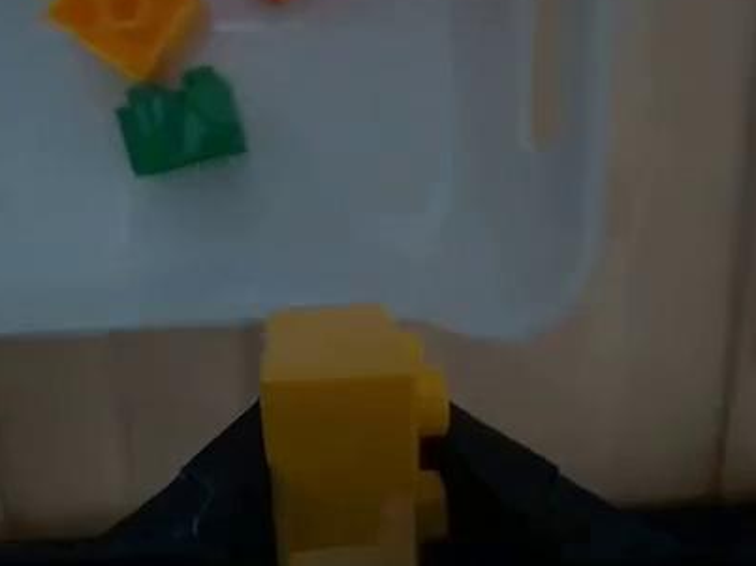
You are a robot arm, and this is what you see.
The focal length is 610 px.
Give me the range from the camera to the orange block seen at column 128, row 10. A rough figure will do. About 17 cm
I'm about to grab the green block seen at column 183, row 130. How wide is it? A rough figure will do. About 2 cm
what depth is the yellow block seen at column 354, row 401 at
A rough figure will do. About 8 cm
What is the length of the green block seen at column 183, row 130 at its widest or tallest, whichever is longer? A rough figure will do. About 3 cm
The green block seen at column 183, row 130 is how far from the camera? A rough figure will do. About 18 cm
